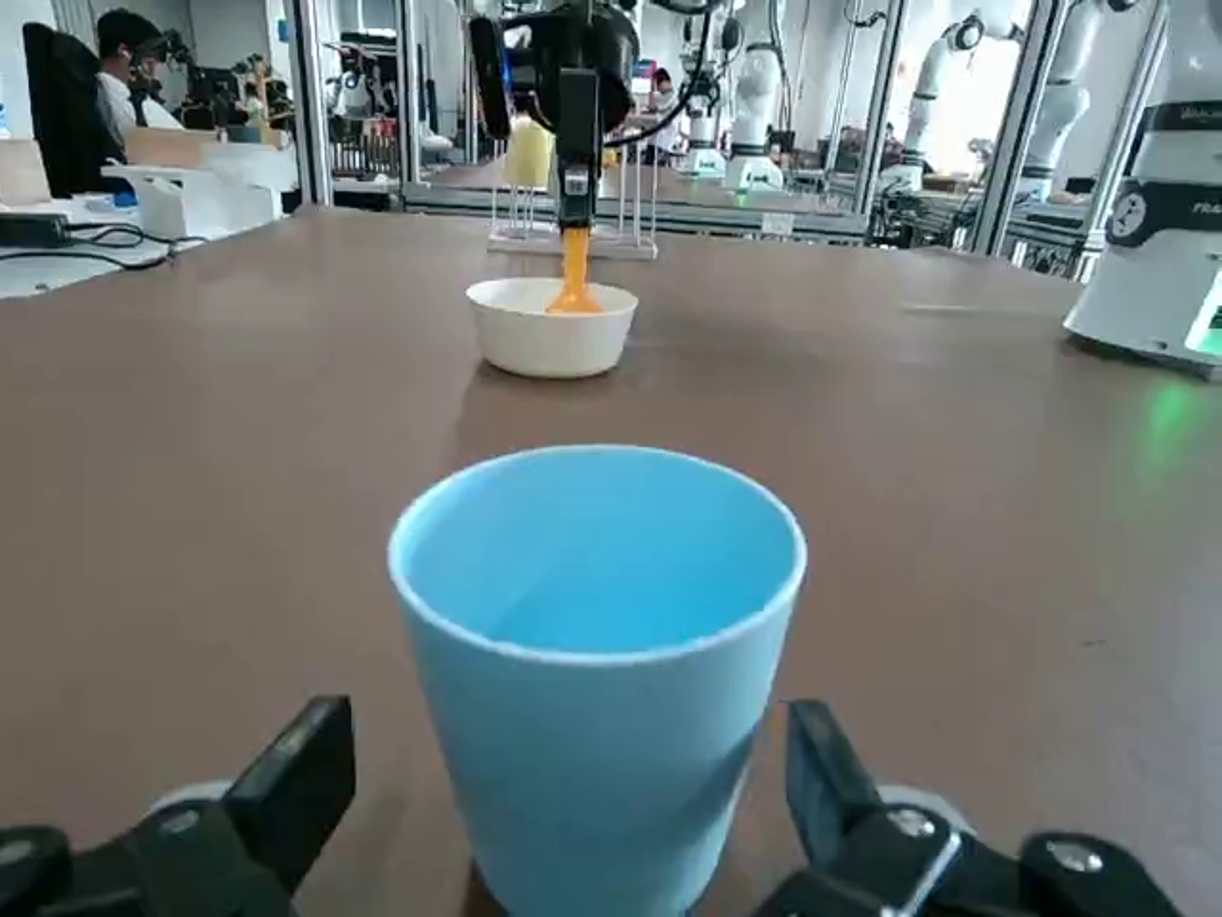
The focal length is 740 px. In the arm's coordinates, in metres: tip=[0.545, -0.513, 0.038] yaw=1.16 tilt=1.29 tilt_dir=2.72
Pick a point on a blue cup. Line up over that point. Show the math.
Blue cup: pixel (600, 593)
Where the gripper would land: (569, 849)
Error right in the picture ≈ 0.004 m
Error up in the picture ≈ 0.024 m
Picture right, in the arm's axes = (cos(yaw), sin(yaw)) = (cos(1.16), sin(1.16)) = (0.399, 0.917)
Picture up, in the arm's axes = (-sin(yaw), cos(yaw)) = (-0.917, 0.399)
Move = error right · picture right + error up · picture up = 0.004 · (0.399, 0.917) + 0.024 · (-0.917, 0.399) = (-0.020, 0.013) m
New position = tip + move = (0.545, -0.513) + (-0.020, 0.013) = (0.525, -0.500) m
Distance to move = √((-0.020)² + 0.013²) = 0.024 m
Lined up to begin with (within 0.02 m)? 0.024 ≥ 0.02, so no
